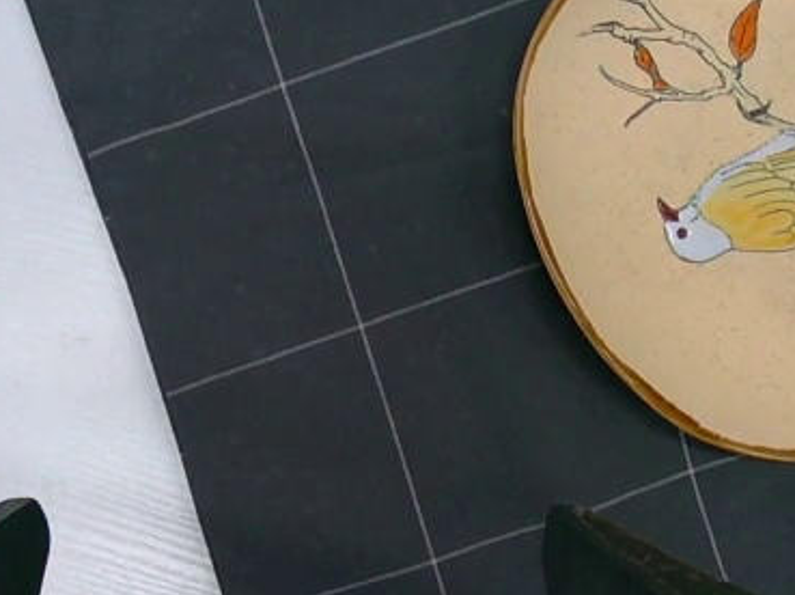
What's the distance between the gripper's fingertips and the bird-painted plate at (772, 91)? Reply in plain English.
Measured from the fingertips, the bird-painted plate is 24.3 cm away.

